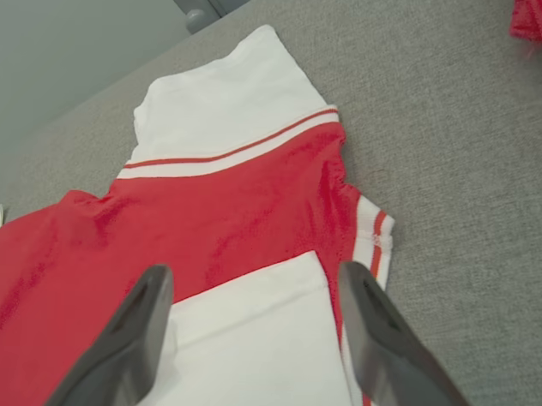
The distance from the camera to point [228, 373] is 7.3 inches.
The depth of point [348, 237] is 7.4 inches.
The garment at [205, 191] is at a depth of 9.7 inches.
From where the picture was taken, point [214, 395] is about 7.2 inches away.
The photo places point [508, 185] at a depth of 6.8 inches.
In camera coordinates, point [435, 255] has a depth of 6.9 inches.
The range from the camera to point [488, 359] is 5.9 inches.
